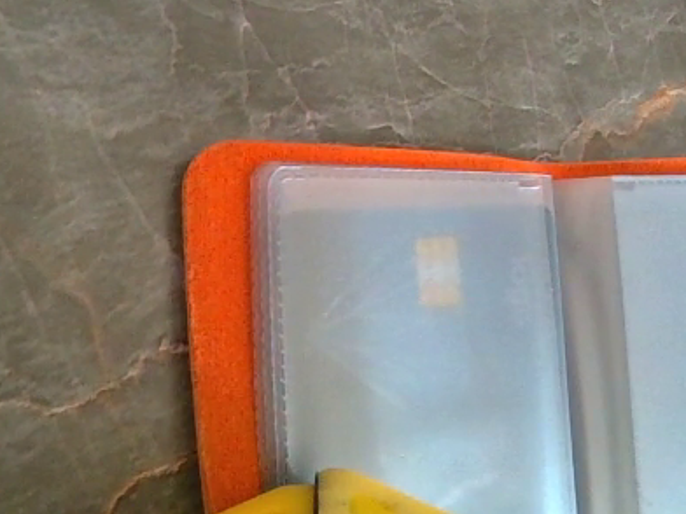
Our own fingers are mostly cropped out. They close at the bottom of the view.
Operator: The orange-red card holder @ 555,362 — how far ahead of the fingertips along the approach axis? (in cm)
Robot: Looks like 3.1 centimetres.
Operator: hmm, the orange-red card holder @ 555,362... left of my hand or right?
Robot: Right!
